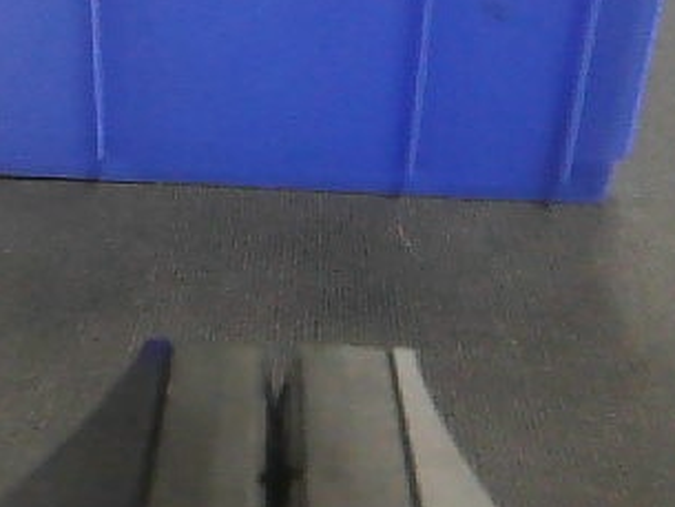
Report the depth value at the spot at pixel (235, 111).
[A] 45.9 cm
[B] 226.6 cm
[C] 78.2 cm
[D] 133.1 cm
A
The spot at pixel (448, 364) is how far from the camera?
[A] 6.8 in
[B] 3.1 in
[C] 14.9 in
C
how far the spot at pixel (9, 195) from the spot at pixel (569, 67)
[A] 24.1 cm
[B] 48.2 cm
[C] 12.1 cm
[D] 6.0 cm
A
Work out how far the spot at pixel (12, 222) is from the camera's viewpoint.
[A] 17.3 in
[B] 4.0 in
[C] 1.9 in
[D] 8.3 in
A
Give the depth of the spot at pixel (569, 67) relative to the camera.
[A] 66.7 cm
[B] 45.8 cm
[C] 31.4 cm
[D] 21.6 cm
B
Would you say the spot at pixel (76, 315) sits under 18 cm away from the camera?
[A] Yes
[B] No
B
